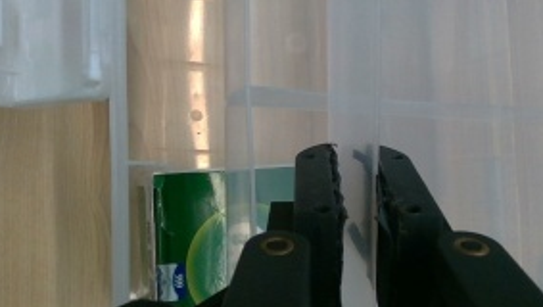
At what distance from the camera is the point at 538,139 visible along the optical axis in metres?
0.21

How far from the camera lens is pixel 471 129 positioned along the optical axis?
198 millimetres

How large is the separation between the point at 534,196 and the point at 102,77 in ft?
0.70

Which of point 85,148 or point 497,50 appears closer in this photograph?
point 497,50

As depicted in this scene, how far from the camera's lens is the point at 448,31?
197 millimetres

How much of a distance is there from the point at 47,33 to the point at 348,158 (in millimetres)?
139

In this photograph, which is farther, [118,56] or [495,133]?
[495,133]

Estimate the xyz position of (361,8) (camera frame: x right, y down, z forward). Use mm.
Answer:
(25, -40, 113)

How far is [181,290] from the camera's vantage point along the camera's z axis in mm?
175

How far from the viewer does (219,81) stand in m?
0.27

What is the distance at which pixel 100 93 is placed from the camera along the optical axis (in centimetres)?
15.6

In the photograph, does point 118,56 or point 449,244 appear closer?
point 449,244

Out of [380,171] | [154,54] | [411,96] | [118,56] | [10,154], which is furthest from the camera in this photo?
[154,54]

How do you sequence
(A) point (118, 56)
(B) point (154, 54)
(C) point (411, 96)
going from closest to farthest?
(A) point (118, 56) < (C) point (411, 96) < (B) point (154, 54)

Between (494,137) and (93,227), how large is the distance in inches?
8.58

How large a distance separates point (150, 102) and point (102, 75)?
101 millimetres

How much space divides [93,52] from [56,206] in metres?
0.11

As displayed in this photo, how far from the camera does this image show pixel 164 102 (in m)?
0.26

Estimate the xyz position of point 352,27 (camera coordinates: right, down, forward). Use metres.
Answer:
(0.022, -0.035, 0.113)

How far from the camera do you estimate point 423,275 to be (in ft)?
0.24

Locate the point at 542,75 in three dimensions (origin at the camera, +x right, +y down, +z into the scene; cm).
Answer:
(14.5, -4.2, 21.0)

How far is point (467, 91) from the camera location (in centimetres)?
19.8

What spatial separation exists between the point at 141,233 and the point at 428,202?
131 millimetres
